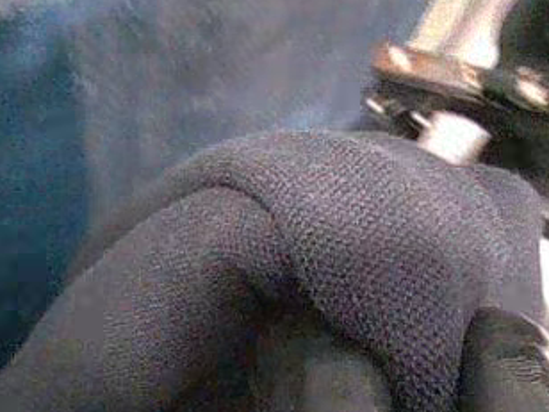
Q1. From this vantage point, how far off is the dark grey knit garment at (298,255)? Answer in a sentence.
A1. Along the camera's viewing axis, the dark grey knit garment at (298,255) is 3.0 inches out.

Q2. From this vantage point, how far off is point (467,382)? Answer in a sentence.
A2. Along the camera's viewing axis, point (467,382) is 2.8 inches out.

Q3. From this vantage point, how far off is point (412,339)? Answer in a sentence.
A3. Along the camera's viewing axis, point (412,339) is 2.8 inches out.

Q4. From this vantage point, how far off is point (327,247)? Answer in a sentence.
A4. Along the camera's viewing axis, point (327,247) is 3.0 inches out.

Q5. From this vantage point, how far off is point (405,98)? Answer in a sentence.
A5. Along the camera's viewing axis, point (405,98) is 6.2 inches out.

